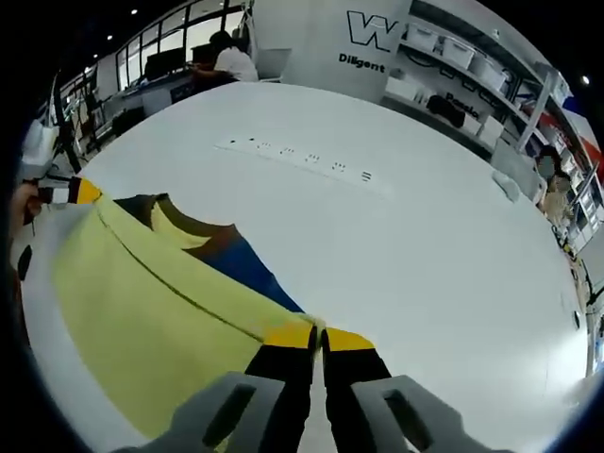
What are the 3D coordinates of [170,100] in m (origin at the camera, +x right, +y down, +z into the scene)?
(-1.355, -1.294, 1.174)

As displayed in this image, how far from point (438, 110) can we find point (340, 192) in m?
1.782

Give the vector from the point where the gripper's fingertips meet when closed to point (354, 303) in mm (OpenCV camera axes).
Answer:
(23, 1, 32)

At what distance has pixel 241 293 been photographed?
5.31 inches

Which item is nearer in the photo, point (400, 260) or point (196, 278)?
point (196, 278)

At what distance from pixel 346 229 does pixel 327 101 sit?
1.756 feet

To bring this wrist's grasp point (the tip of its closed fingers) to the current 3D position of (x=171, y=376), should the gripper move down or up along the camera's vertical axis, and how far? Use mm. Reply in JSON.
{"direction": "down", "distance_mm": 48}

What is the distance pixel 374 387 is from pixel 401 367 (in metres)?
0.108

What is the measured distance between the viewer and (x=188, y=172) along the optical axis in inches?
9.20

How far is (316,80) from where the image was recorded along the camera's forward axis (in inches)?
71.28

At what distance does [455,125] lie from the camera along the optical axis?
1220 mm

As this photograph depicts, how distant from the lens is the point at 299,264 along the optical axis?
6.89 inches

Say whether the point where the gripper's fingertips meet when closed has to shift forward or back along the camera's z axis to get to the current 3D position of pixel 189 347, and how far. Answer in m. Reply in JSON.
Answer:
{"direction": "back", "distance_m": 0.019}

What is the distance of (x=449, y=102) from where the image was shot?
114.6 cm

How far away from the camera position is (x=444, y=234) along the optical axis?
231 mm

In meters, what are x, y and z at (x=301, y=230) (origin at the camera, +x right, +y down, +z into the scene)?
(-0.012, -0.006, 0.199)

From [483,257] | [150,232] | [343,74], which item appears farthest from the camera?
[343,74]

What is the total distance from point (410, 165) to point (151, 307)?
0.433m

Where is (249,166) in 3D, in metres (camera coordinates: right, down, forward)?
(-0.088, -0.097, 0.254)

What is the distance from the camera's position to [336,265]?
18.0 cm

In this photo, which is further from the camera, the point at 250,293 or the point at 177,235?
the point at 177,235

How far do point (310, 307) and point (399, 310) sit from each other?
8.1 cm

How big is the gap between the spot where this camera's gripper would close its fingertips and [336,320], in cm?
2.5

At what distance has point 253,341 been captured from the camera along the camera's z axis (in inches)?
4.83

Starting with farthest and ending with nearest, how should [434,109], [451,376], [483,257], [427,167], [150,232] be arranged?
[434,109]
[427,167]
[483,257]
[150,232]
[451,376]

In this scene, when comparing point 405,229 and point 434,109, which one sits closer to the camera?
point 405,229

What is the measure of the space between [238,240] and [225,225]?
0.101 feet
